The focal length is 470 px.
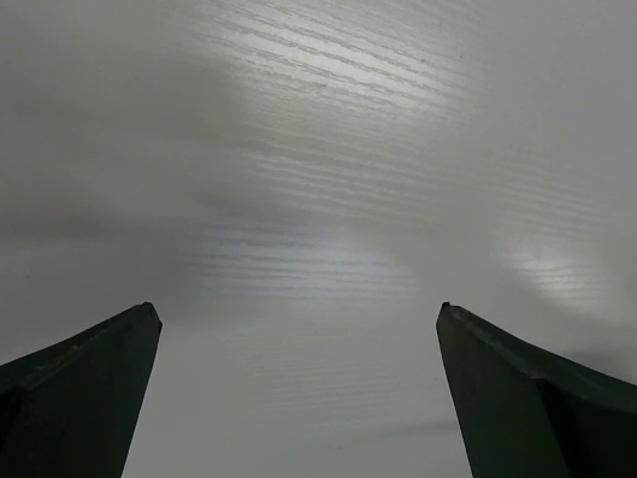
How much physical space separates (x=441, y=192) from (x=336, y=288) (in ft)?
0.208

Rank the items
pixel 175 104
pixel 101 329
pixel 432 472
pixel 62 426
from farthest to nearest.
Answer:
pixel 432 472
pixel 175 104
pixel 101 329
pixel 62 426

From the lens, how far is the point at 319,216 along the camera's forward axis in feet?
0.637

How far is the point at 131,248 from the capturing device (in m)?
0.172

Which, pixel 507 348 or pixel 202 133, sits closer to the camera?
pixel 507 348

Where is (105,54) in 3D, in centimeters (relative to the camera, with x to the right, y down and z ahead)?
(-6.5, -5.6, 14.5)

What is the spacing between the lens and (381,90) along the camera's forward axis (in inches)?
7.13

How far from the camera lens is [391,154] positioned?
0.194 metres

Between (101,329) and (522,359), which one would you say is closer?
(522,359)

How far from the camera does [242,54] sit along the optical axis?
15.9 centimetres

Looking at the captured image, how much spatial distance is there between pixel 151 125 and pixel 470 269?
0.163 m

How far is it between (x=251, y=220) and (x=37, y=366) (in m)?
0.101

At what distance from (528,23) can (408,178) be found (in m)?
0.077

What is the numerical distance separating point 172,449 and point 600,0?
27.3 cm

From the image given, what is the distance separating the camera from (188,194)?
171 mm

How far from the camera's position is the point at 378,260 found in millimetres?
214

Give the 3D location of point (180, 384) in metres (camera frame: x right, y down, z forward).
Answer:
(-0.061, 0.064, 0.204)

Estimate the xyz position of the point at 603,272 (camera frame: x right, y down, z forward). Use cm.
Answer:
(16.9, 2.0, 27.8)

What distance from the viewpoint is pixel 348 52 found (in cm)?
17.0

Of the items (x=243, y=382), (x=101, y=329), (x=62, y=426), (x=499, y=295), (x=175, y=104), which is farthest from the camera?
(x=499, y=295)

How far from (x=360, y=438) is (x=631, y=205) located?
19.9 centimetres

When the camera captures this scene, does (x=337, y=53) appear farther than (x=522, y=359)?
Yes

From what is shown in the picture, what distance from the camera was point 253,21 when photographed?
15.6 centimetres
